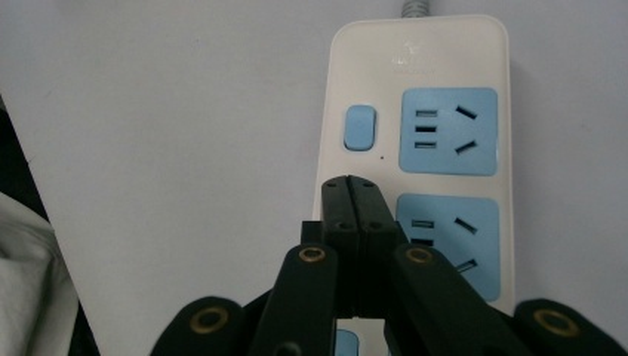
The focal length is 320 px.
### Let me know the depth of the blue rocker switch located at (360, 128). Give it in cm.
12.6 cm.

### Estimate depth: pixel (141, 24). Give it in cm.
20.6 cm.

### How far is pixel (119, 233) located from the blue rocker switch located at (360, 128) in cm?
14.3 cm.

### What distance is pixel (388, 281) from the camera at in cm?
7.2 cm.

